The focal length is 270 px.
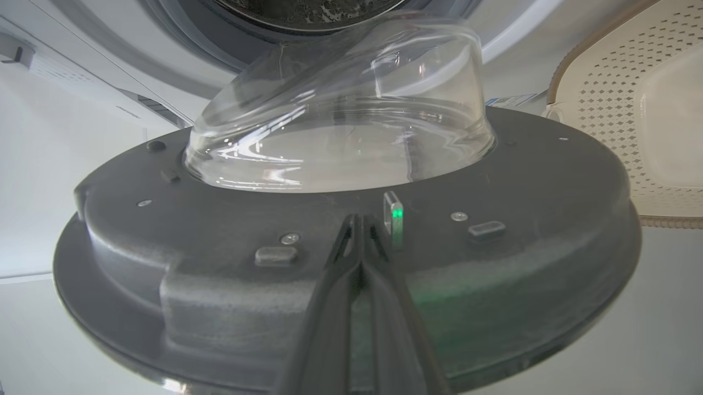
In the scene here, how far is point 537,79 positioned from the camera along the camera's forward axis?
1.393 ft

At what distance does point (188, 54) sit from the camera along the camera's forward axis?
29.7 centimetres

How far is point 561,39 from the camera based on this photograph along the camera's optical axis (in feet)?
1.056

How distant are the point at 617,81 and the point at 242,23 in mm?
490

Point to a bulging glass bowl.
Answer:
(341,120)

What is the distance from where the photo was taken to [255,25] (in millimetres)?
331

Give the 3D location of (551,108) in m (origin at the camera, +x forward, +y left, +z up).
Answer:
(0.367, -0.282, 0.159)

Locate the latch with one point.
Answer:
[392, 212]

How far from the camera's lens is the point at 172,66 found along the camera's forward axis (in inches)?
12.28

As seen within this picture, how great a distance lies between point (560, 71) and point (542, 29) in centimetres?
6.6

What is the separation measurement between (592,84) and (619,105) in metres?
0.051

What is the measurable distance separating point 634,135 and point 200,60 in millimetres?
572

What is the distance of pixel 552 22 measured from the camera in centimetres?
29.1

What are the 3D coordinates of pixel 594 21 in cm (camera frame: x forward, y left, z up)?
(29.0, -28.2, 23.2)

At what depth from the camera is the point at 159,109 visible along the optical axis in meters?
0.410

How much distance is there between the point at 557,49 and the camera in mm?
341
